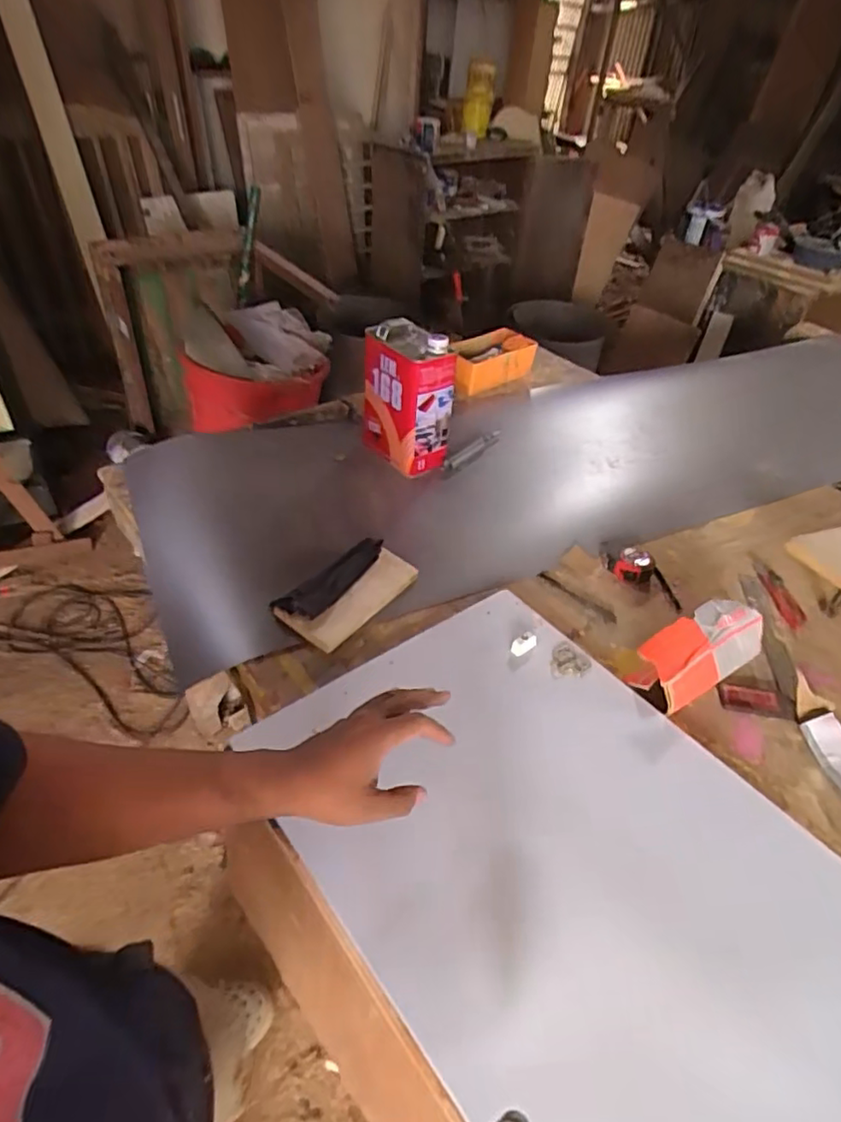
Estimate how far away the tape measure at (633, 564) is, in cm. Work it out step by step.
Endpoints: (606, 566), (655, 566)
Actual size ≈ 8.3 cm
Size in pixels = 655 − 606 = 49 px
Focal length ≈ 620 px
Distance = focal length × actual size ÷ size in pixels = 620 × 8.3 ÷ 49 = 105.0 cm
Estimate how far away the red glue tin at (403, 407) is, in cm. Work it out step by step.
Endpoints: (410, 321), (406, 476)
Actual size ≈ 30.3 cm
Size in pixels = √((410 − 406)² + (476 − 321)²) = 155 px
Distance = focal length × actual size ÷ size in pixels = 620 × 30.3 ÷ 155 = 121.2 cm
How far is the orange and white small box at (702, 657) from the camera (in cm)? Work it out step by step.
Endpoints: (637, 692), (759, 612)
Actual size ≈ 20.3 cm
Size in pixels = √((759 − 637)² + (692 − 612)²) = 146 px
Distance = focal length × actual size ÷ size in pixels = 620 × 20.3 ÷ 146 = 86.2 cm
